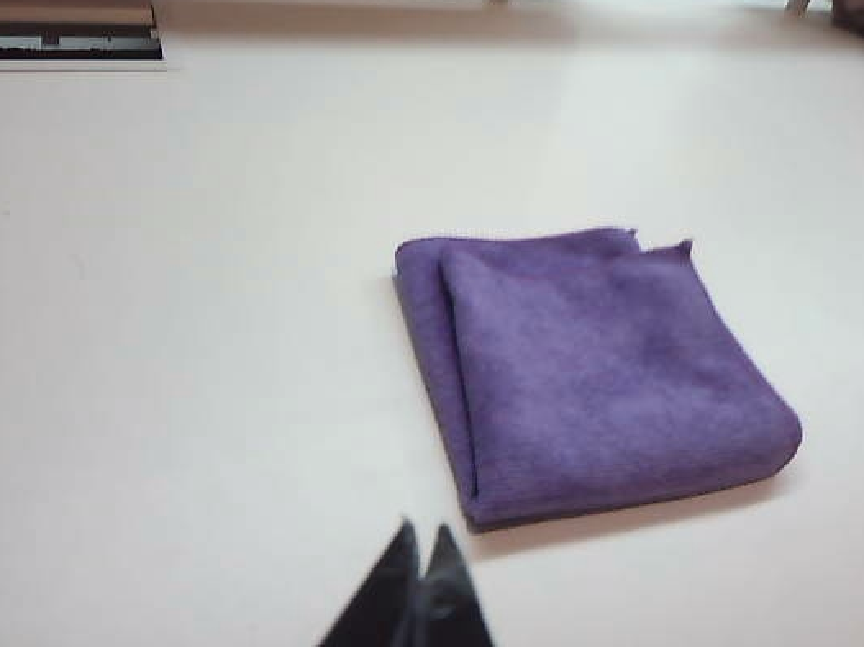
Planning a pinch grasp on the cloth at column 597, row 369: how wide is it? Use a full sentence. The real-world width of the cloth at column 597, row 369 is close to 6.1 in.
